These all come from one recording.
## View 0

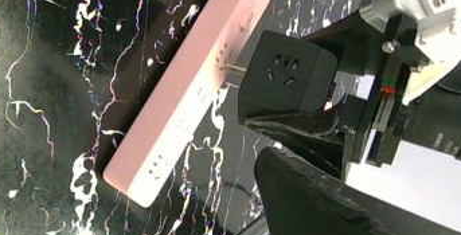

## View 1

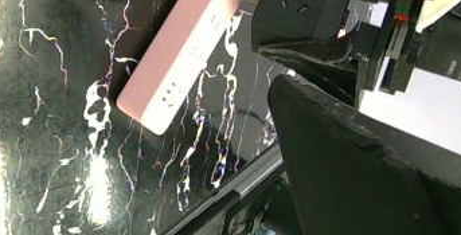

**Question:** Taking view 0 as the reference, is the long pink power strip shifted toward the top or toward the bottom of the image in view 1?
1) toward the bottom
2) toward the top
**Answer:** 2) toward the top

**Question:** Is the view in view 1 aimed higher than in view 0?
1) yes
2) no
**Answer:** 2) no

